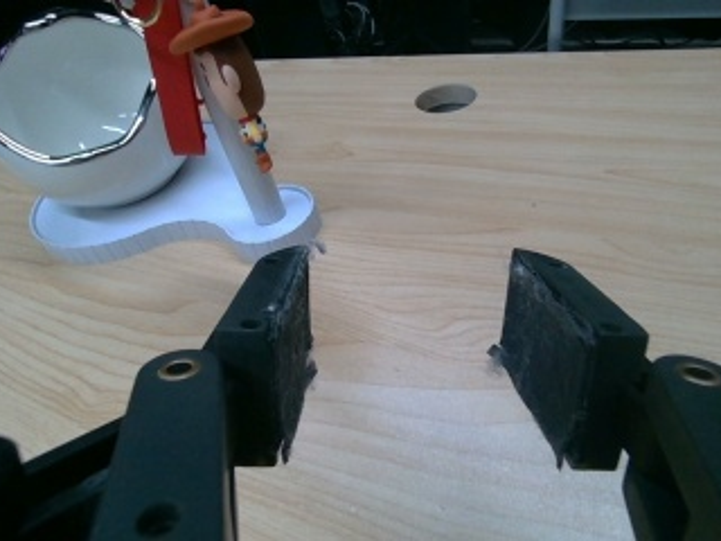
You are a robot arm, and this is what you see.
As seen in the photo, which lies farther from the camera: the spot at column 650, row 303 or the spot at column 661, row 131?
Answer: The spot at column 661, row 131 is further away.
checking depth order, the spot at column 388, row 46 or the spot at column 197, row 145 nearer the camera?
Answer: The spot at column 197, row 145 is in front.
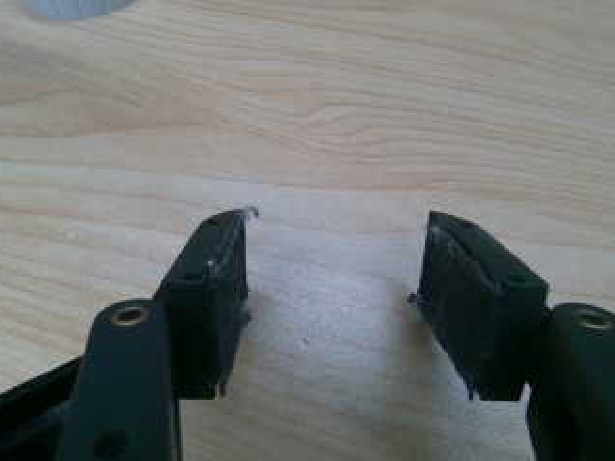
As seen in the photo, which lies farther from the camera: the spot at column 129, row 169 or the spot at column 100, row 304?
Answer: The spot at column 129, row 169 is further away.
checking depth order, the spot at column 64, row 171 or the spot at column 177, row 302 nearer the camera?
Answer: The spot at column 177, row 302 is in front.
